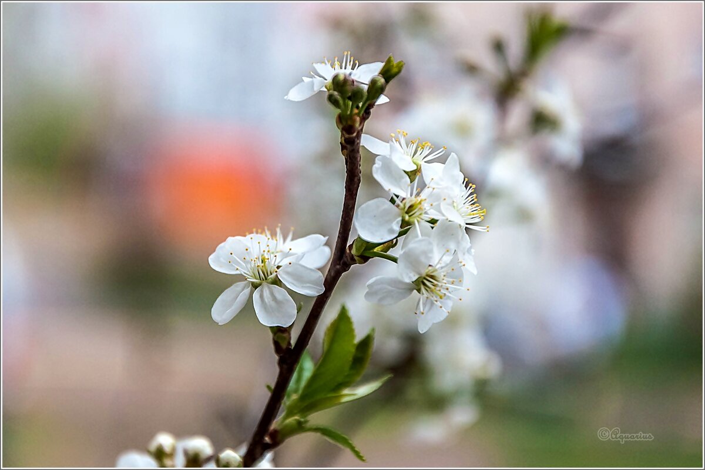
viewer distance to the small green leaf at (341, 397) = 20 cm
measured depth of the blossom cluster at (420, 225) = 18 cm
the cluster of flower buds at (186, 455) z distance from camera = 22 cm
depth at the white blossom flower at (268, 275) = 19 cm
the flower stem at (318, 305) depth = 18 cm
